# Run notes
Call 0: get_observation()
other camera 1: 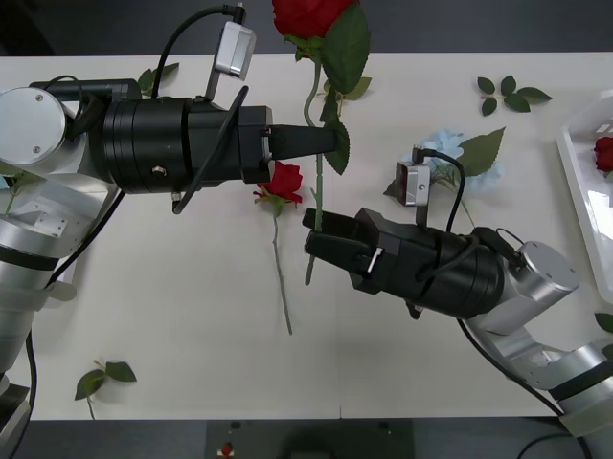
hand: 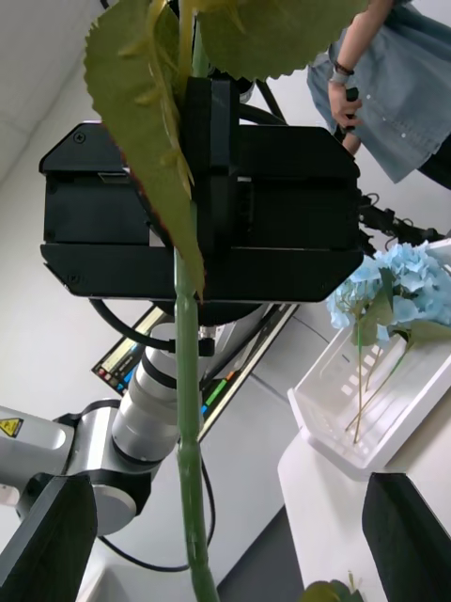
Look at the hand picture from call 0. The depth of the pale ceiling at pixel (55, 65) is 91.3 inches.
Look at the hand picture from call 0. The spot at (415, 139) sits 48.8 inches from the camera.
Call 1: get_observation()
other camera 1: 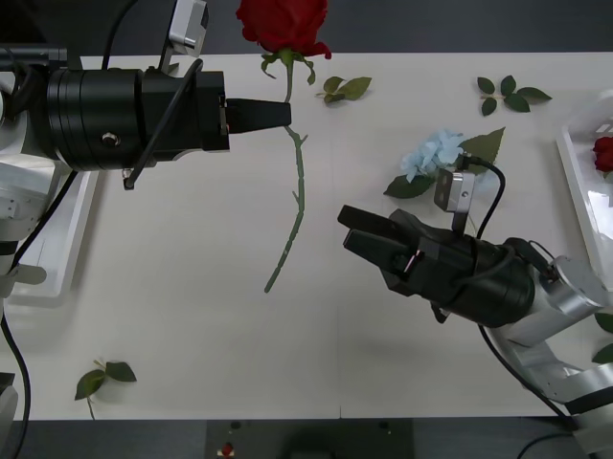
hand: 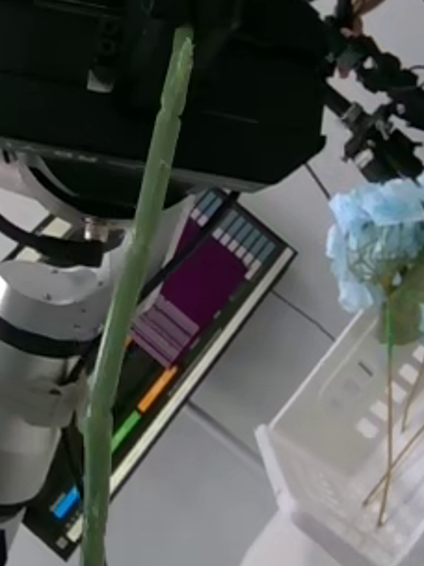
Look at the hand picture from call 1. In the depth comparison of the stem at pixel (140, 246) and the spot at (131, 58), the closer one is the stem at pixel (140, 246).
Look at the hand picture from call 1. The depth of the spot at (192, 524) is 98.4 inches.
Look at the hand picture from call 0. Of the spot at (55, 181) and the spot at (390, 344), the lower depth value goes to the spot at (55, 181).
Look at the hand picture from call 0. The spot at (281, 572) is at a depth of 78.7 inches.
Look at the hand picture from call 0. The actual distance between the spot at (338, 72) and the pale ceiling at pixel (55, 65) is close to 79.7 inches.
